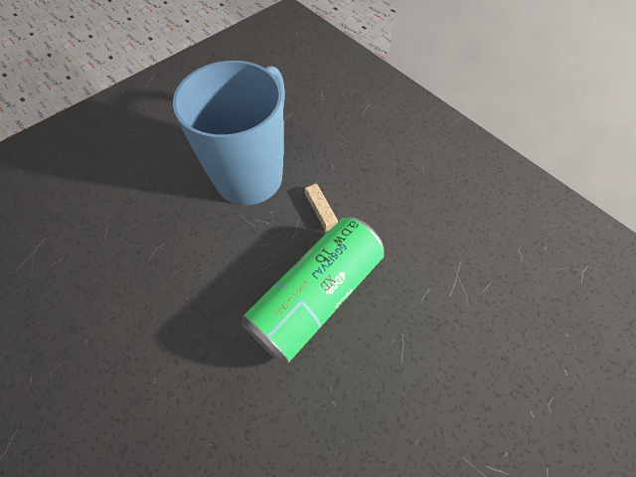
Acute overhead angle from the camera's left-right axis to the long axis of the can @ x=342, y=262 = 48°
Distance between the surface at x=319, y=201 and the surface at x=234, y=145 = 11.3 centimeters
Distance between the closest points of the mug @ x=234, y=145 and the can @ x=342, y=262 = 8.1 centimeters
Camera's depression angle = 62°
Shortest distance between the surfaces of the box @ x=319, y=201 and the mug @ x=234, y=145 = 2.8 centimeters
